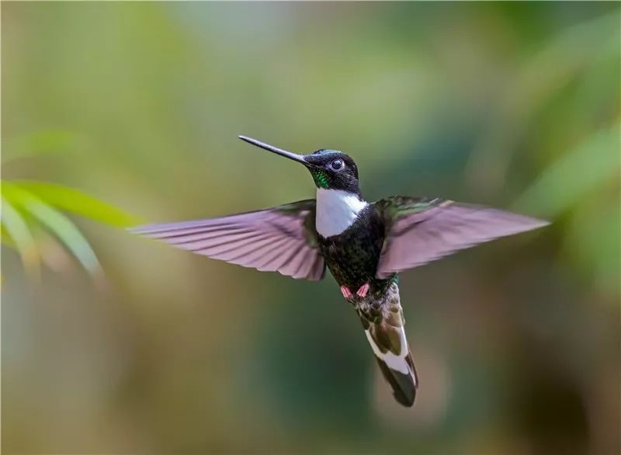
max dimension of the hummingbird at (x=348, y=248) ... 16.0 cm.
